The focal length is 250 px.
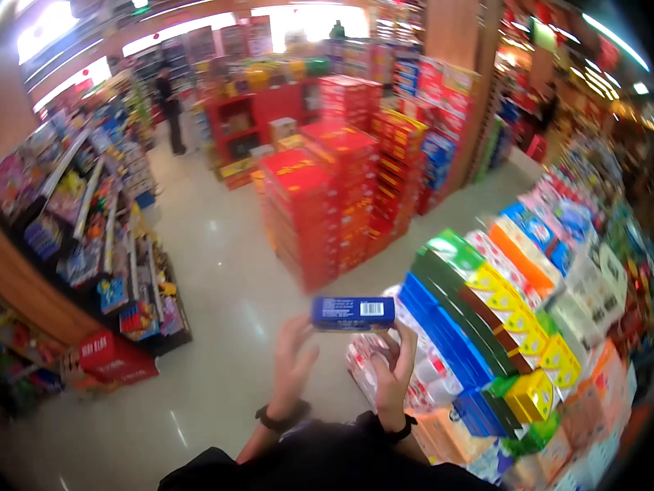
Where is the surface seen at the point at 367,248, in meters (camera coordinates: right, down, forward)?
(0.317, 0.023, 1.929)

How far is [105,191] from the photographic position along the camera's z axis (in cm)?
110.4

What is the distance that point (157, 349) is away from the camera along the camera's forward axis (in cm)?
137.0

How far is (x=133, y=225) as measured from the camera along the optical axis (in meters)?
1.437

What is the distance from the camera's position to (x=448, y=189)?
8.217 ft

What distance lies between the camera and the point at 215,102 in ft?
6.479

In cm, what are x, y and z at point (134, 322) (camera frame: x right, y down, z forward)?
(-110.2, 45.9, 109.0)

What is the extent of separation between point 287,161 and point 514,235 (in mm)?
1255

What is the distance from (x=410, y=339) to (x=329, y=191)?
0.986m

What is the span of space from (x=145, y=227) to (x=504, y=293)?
247.8cm

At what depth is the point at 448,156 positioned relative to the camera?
1.929m

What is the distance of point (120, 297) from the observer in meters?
0.978

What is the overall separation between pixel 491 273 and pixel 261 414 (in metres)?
0.569

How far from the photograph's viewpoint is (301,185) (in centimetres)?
118.5

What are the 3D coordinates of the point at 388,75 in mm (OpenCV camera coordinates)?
(1045, -2700, 3255)

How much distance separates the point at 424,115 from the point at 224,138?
1914mm

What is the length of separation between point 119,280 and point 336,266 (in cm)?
142.7

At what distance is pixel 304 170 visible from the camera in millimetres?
1226
